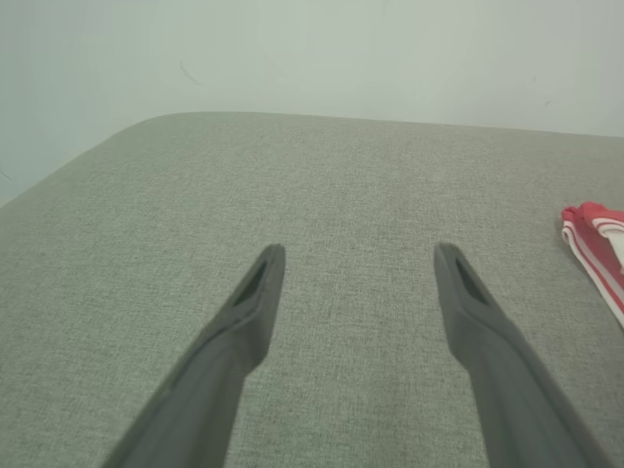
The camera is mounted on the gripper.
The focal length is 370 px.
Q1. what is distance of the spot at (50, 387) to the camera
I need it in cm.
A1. ~19.5 centimeters.

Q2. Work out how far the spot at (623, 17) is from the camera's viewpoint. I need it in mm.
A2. ~471 millimeters.

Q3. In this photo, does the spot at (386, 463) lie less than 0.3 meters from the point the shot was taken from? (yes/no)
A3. Yes.

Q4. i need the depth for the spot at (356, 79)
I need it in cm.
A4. ~59.2 centimeters.

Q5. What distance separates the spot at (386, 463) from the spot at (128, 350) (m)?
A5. ~0.146 meters.

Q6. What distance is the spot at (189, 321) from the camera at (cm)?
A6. ~21.8 centimeters.

